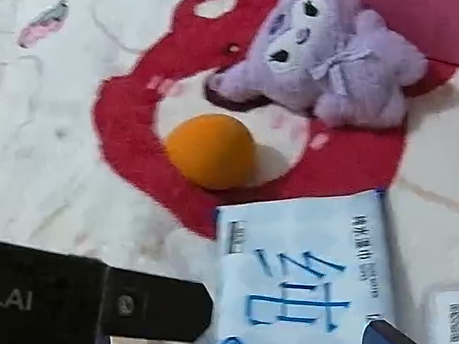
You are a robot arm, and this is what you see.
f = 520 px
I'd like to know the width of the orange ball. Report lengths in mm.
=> 46
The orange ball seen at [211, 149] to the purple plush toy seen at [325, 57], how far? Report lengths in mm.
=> 79
